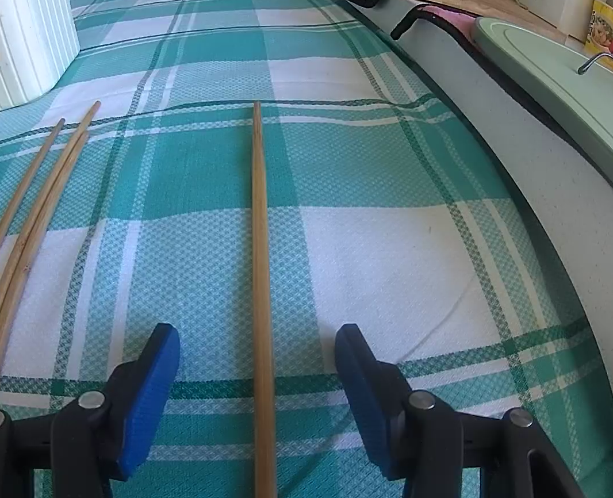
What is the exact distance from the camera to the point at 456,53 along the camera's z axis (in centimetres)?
19.1

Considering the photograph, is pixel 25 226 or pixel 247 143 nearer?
pixel 25 226

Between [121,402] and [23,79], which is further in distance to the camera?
[23,79]

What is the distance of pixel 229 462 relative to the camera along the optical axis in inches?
3.71

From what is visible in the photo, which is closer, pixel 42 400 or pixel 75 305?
pixel 42 400

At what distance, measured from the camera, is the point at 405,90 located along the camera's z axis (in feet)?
0.770

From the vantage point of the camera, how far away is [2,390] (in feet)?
0.294

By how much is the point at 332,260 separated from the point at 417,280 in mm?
37

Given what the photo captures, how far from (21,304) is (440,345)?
17.2 centimetres

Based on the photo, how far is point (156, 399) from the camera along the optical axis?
0.272ft

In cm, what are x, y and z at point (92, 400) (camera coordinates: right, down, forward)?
(-4.9, 3.7, 6.7)

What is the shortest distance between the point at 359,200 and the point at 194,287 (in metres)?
0.086

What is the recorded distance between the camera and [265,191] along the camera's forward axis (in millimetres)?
164

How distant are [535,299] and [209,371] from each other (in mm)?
142

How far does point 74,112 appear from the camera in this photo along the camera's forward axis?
198 millimetres

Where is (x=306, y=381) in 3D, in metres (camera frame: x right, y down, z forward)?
(0.001, 0.045, 0.115)

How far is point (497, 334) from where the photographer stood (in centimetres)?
12.9

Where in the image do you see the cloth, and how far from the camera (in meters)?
[376,243], 0.153 meters
